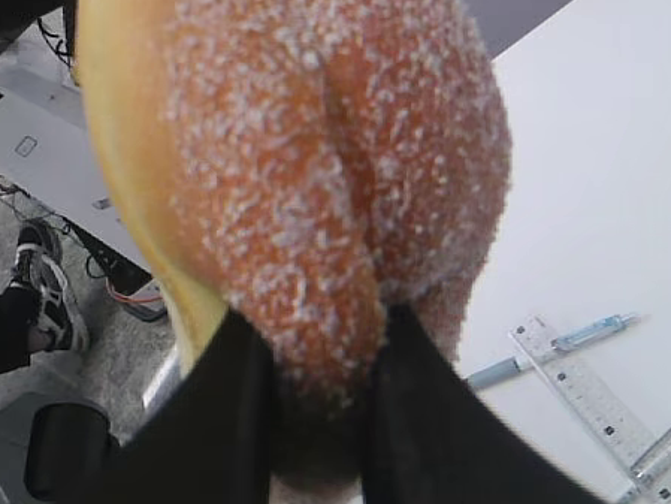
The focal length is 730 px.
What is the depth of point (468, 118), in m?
0.113
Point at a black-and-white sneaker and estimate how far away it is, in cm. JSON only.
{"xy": [38, 271], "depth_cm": 222.9}
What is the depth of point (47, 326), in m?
2.149
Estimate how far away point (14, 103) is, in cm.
170.6
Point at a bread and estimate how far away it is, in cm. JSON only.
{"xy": [296, 111], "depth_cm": 9.5}
